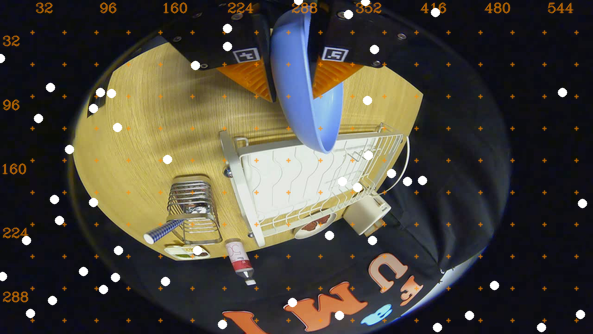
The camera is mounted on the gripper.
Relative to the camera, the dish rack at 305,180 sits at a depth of 34.7 cm.
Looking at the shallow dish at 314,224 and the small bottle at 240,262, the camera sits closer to the small bottle.
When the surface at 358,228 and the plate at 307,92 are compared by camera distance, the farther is the surface at 358,228.
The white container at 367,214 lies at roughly 52.0 cm from the camera.
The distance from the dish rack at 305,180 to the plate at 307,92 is 27.9 cm.
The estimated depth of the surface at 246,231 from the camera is 40.0 cm.
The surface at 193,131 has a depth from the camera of 18.0 cm.
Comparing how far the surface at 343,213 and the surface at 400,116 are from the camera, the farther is the surface at 343,213.
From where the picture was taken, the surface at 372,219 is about 49.5 cm away.
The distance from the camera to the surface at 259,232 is 16.8 cm.
